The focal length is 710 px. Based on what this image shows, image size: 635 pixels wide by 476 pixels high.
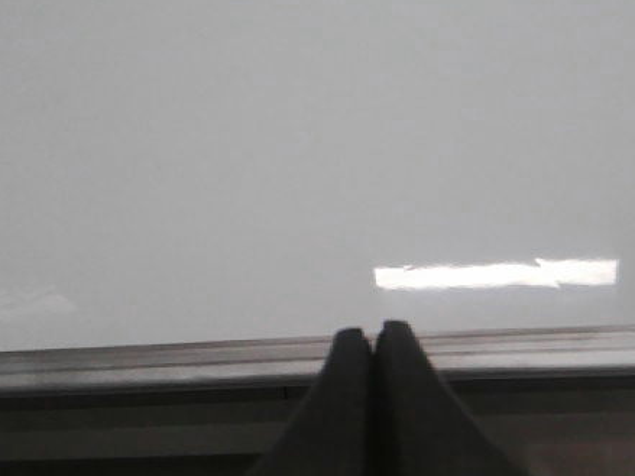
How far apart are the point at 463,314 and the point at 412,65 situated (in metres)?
0.12

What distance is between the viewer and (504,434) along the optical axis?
0.36 m

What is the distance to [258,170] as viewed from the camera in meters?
0.34

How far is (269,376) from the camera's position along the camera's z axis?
329mm

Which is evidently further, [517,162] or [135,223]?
[135,223]

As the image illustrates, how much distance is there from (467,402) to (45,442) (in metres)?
0.23

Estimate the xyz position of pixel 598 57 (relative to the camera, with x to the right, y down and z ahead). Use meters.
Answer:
(0.129, -0.083, 0.313)

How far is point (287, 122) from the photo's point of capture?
343mm

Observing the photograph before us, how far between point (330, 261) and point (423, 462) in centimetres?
25.7

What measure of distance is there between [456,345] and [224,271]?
0.11 m

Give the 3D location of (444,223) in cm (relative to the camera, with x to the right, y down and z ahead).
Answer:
(5.9, -0.7, 32.4)

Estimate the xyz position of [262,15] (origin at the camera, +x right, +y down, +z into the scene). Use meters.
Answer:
(-0.027, -0.110, 0.347)

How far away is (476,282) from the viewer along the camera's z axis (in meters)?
0.32

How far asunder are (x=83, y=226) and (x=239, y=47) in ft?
0.38

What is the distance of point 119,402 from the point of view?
35.2cm

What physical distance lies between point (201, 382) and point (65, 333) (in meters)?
0.07

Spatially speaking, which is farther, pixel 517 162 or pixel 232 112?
pixel 232 112

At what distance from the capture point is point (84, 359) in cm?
35.2

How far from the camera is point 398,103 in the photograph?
1.088 ft

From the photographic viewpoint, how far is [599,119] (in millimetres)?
313

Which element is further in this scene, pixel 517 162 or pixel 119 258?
pixel 119 258
